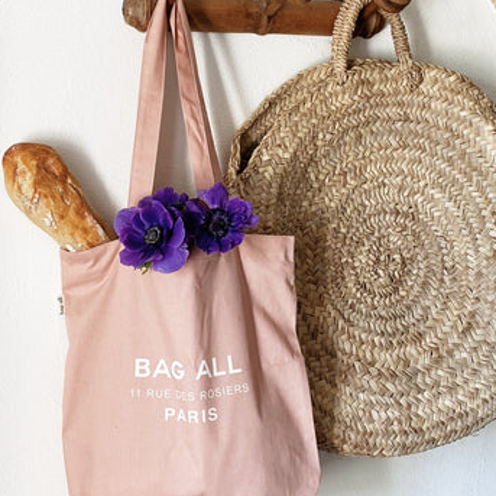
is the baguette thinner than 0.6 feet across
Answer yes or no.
yes
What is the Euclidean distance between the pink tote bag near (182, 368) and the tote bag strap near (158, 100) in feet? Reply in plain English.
Straight line: 1.1 feet.
